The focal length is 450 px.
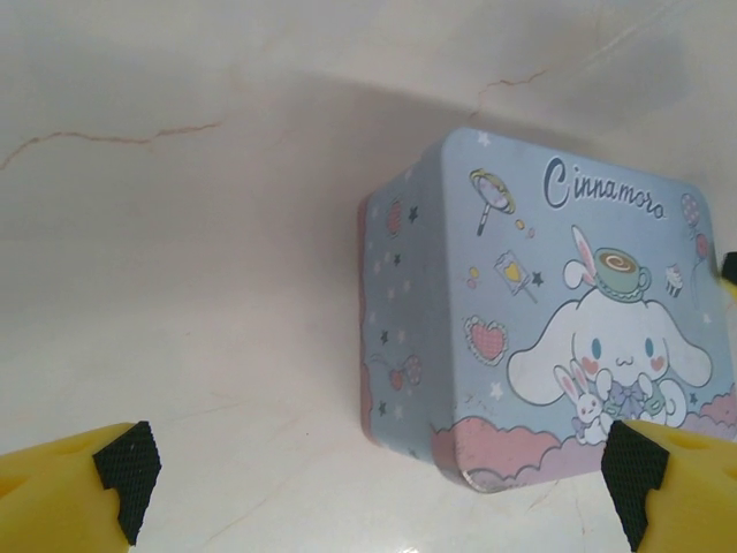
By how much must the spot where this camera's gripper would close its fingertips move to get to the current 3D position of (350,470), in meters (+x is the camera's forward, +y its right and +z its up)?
(0.110, -0.010, -0.053)

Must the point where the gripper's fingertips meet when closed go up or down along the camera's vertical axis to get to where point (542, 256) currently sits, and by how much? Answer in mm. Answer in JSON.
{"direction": "up", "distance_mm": 42}

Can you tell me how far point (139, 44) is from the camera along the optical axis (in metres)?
0.192

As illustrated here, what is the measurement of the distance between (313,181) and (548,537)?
0.755ft

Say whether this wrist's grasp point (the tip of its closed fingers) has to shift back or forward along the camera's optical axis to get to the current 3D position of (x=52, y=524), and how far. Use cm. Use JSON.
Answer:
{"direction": "back", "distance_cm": 2.7}

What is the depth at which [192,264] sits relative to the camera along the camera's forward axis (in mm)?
188

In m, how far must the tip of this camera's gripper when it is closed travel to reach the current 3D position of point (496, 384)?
0.074

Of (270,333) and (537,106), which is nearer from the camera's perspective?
(270,333)

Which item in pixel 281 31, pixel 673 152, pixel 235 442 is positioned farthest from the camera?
pixel 673 152

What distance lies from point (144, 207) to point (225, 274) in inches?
1.63

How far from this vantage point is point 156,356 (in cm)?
17.6

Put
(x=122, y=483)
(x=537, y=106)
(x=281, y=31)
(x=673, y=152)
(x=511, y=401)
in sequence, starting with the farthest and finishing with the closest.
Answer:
1. (x=673, y=152)
2. (x=537, y=106)
3. (x=281, y=31)
4. (x=511, y=401)
5. (x=122, y=483)

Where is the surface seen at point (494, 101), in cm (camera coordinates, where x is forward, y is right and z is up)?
(28.3, 7.9, 10.9)

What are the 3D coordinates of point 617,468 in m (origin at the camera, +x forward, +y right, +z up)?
(0.089, 0.049, -0.038)

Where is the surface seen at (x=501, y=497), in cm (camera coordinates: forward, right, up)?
(23.8, 7.0, -11.7)

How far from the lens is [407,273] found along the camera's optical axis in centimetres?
17.8

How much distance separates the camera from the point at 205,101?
201 millimetres

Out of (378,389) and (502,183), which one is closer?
(502,183)

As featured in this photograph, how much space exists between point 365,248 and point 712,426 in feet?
0.591

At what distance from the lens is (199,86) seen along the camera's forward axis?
0.658 feet

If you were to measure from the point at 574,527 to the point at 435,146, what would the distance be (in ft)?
0.762

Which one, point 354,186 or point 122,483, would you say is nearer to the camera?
point 122,483

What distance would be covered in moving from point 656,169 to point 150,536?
403mm

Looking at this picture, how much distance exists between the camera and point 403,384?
17.6 cm

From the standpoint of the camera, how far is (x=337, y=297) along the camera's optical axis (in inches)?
8.43

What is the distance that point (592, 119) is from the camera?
32.6 cm

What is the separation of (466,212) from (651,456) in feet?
0.323
